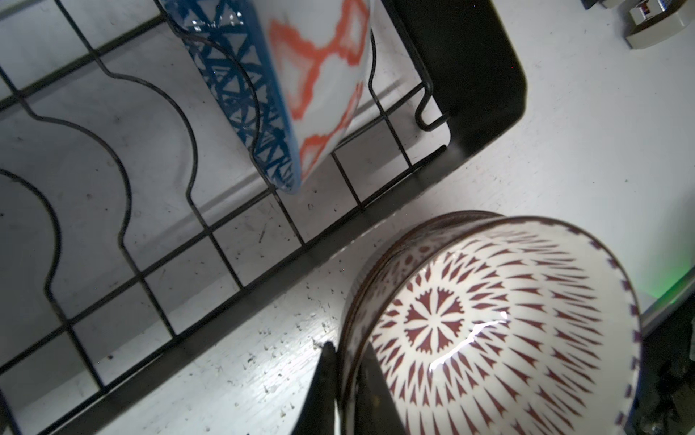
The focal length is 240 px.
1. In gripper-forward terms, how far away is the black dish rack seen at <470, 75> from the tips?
The black dish rack seen at <470, 75> is 0.067m ahead.
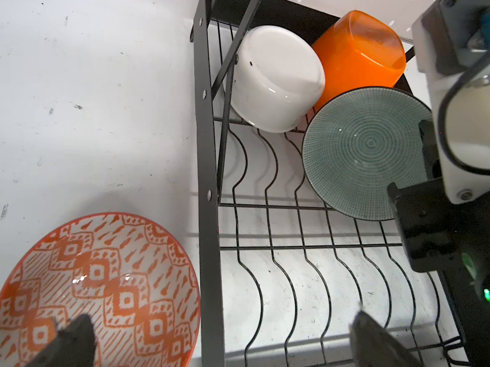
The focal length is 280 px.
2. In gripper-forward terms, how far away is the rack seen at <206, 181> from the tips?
The rack seen at <206, 181> is 0.143m ahead.
